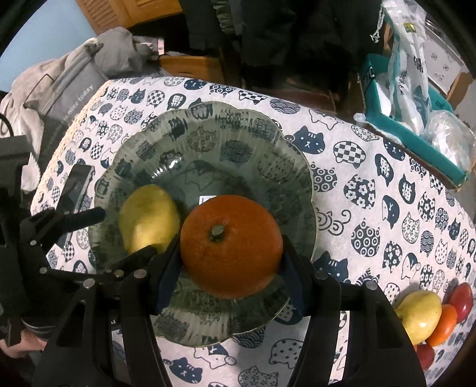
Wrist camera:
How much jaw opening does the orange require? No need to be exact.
6 cm.
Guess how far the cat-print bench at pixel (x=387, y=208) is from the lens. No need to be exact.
15 cm.
